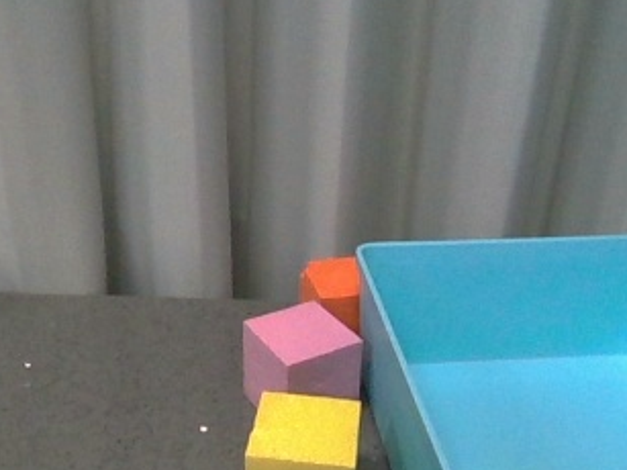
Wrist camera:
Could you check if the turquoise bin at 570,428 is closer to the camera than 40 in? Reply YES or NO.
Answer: YES
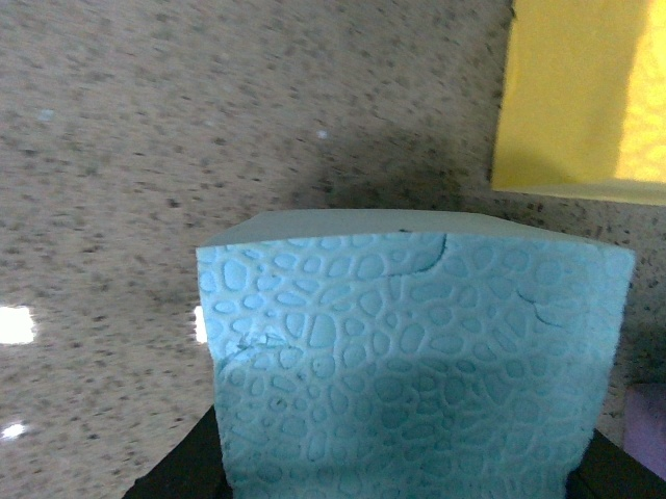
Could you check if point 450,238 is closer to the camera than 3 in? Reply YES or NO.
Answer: YES
